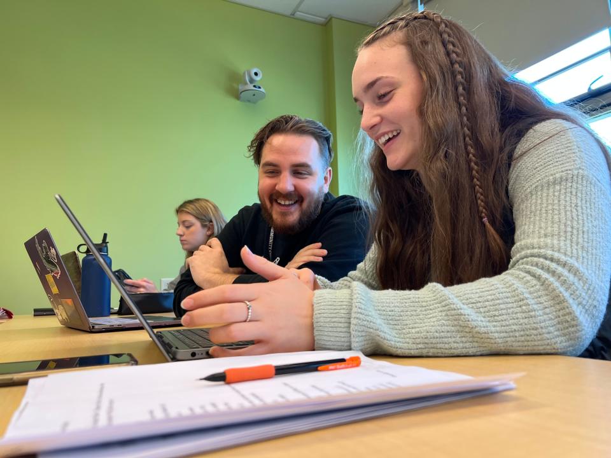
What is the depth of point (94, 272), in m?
1.390
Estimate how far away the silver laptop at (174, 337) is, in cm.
59.1
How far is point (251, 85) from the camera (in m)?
2.955
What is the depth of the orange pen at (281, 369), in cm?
38.1
